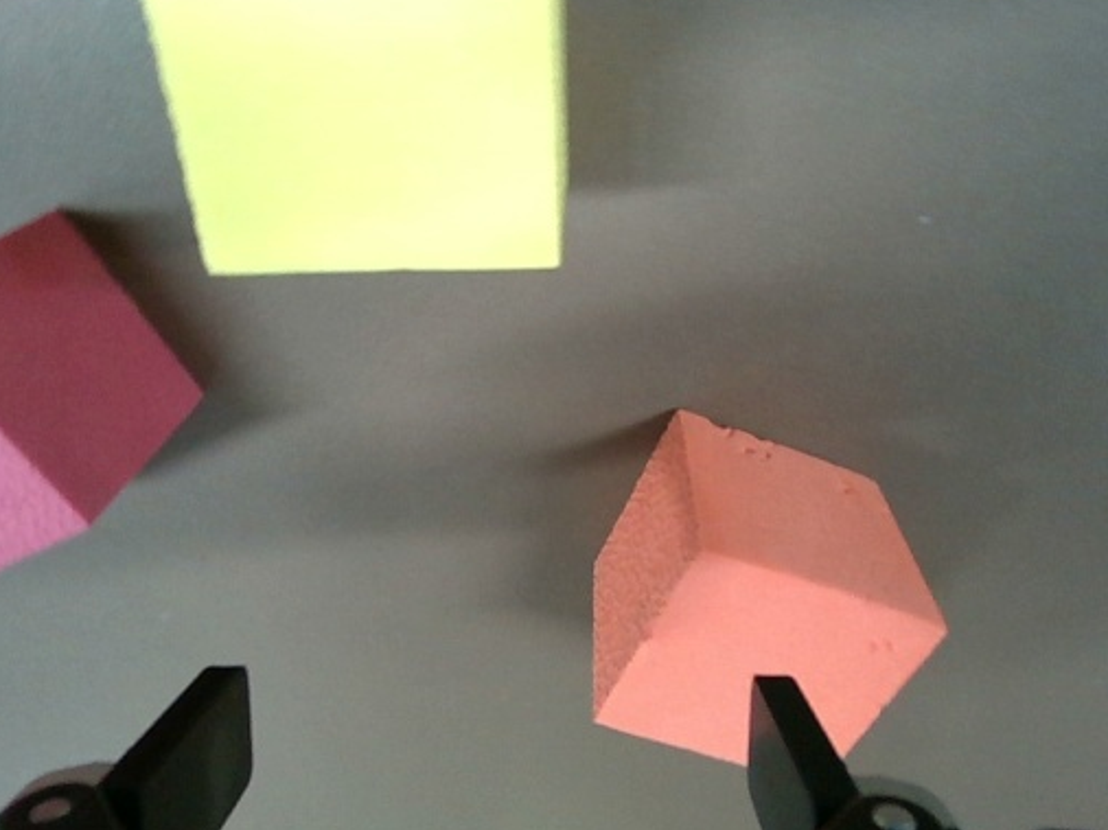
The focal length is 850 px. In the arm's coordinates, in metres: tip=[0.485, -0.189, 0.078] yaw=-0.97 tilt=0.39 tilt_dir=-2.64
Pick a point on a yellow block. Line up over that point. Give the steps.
Yellow block: at (355, 36)
Going straight down, the gripper lands at: (529, 477)
Gap right in the picture ~ -0.019 m
Gap up in the picture ~ 0.121 m
Picture right, in the arm's axes = (cos(yaw), sin(yaw)) = (cos(-0.97), sin(-0.97)) = (0.565, -0.825)
Picture up, in the arm's axes = (-sin(yaw), cos(yaw)) = (0.825, 0.565)
Move = gap right * picture right + gap up * picture up = -0.019 * (0.565, -0.825) + 0.121 * (0.825, 0.565) = (0.089, 0.084) m
New position = tip + move = (0.485, -0.189) + (0.089, 0.084) = (0.574, -0.105) m
Length of the move = sqrt(0.089**2 + 0.084**2) = 0.122 m
Lined up already (within 0.02 m)? 0.122 >= 0.02, so no
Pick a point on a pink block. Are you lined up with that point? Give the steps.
Pink block: at (754, 557)
Going straight down, the gripper lands at: (529, 477)
Gap right in the picture ~ 0.052 m
Gap up in the picture ~ 0.016 m (measured parallel to the ground, though from here the point appears below the landing spot)
Picture right, in the arm's axes = (cos(yaw), sin(yaw)) = (cos(-0.97), sin(-0.97)) = (0.565, -0.825)
Picture up, in the arm's axes = (-sin(yaw), cos(yaw)) = (0.825, 0.565)
Move = gap right * picture right + gap up * picture up = 0.052 * (0.565, -0.825) + 0.016 * (0.825, 0.565) = (0.043, -0.034) m
New position = tip + move = (0.485, -0.189) + (0.043, -0.034) = (0.528, -0.223) m
Length of the move = sqrt(0.043**2 + (-0.034)**2) = 0.055 m
Lined up (within 0.02 m)? 0.055 >= 0.02, so no
